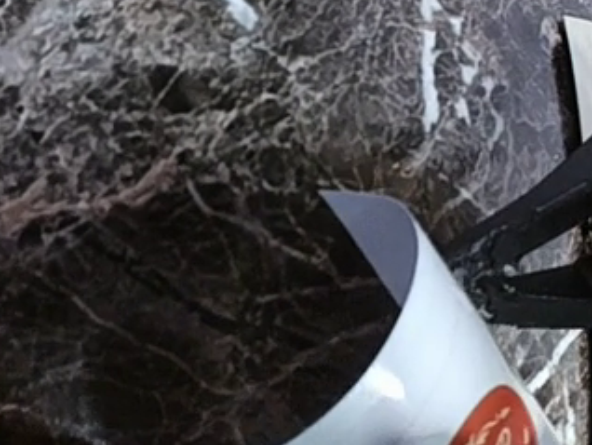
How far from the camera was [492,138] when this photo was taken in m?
0.169

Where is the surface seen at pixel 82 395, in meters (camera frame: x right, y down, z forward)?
(-0.034, 0.028, 0.096)

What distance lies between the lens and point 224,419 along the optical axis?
113mm

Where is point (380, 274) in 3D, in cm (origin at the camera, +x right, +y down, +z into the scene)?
(1.8, 1.1, 13.6)

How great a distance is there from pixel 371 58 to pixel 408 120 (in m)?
0.018

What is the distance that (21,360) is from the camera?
90 mm

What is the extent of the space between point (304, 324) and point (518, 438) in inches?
1.84

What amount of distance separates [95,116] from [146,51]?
0.015 m

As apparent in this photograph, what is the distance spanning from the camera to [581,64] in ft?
0.668

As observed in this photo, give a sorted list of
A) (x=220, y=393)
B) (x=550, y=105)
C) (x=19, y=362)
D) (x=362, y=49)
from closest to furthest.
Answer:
(x=19, y=362)
(x=220, y=393)
(x=362, y=49)
(x=550, y=105)

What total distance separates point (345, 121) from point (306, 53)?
0.055 ft

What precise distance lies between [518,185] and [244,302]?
0.099m

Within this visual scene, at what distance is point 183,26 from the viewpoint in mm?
108

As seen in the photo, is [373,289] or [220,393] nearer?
[220,393]

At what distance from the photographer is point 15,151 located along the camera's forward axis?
0.090 metres

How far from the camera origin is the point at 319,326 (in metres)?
0.128

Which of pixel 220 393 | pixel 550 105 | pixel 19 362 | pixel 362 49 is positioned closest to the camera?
pixel 19 362

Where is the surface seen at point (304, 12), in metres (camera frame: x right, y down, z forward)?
(0.002, -0.043, 0.126)

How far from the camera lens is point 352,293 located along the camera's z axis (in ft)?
0.439

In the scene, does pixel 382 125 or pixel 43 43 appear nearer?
pixel 43 43

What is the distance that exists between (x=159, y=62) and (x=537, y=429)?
9.6cm

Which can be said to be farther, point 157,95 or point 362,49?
point 362,49

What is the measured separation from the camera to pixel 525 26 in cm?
18.4
